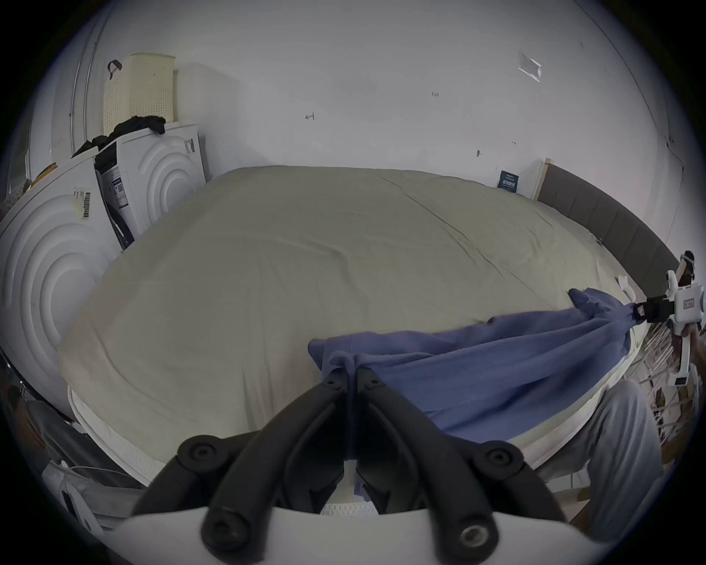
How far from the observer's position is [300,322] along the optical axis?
230 mm

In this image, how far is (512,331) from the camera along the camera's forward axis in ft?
0.623

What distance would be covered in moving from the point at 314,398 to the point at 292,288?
0.674 ft

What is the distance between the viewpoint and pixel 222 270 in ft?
0.948

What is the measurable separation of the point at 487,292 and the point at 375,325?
0.620 ft

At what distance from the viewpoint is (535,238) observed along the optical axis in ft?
1.544

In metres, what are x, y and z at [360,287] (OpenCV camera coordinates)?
(0.010, 0.006, 0.274)

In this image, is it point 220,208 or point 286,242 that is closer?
point 286,242

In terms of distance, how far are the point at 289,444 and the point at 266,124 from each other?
125.0 centimetres

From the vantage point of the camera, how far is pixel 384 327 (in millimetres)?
228

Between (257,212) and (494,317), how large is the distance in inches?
20.19

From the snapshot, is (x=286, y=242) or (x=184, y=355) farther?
(x=286, y=242)

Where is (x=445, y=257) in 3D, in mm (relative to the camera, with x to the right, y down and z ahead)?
(159, -44, 338)

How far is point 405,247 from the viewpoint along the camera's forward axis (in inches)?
13.93

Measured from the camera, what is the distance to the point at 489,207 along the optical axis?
0.618 meters

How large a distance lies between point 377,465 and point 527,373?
5.86 inches

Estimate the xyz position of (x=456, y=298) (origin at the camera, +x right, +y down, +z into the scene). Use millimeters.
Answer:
(143, 20, 266)

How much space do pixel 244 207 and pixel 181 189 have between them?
22.85 inches

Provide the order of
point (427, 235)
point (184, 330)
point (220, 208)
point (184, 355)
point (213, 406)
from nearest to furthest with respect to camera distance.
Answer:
point (213, 406) < point (184, 355) < point (184, 330) < point (427, 235) < point (220, 208)

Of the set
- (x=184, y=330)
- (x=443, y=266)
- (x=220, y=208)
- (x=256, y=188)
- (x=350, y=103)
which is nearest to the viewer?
(x=184, y=330)

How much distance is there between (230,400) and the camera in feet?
0.501

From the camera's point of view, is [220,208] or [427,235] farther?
[220,208]

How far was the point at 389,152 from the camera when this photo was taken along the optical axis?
0.971 m
